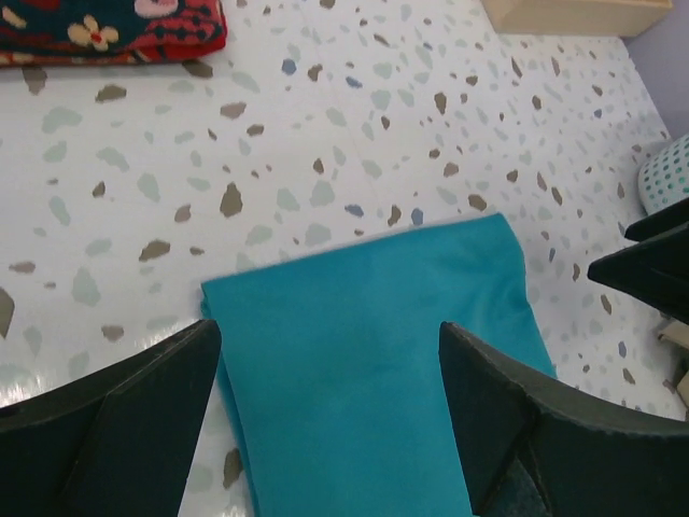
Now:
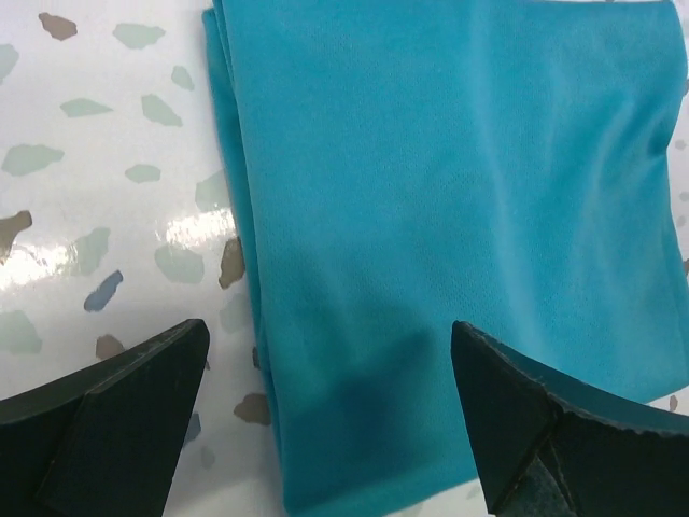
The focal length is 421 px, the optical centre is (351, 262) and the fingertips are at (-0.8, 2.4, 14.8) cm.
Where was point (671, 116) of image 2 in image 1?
[520, 283]
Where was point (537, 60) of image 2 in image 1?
[422, 270]
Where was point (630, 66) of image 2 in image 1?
[487, 257]
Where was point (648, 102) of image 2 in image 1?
[503, 279]
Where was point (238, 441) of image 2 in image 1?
out of view
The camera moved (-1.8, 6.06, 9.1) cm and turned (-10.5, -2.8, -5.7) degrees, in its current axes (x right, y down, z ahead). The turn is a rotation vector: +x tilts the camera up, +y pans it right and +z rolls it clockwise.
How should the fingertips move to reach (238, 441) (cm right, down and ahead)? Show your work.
In image 1: out of view, so can't triangulate
Depth: about 15.9 cm
Right of the camera = (x - centre x) * depth / focal length = (238 - 351) * 15.9 / 421 = -4.3 cm
Down from the camera = (y - centre y) * depth / focal length = (441 - 262) * 15.9 / 421 = 6.8 cm
From the fingertips = (right, down, depth) - fingertips = (-4.3, 6.8, 15.9) - (-0.8, 2.4, 14.8) = (-3.5, 4.4, 1.1) cm
Between the fingers? no
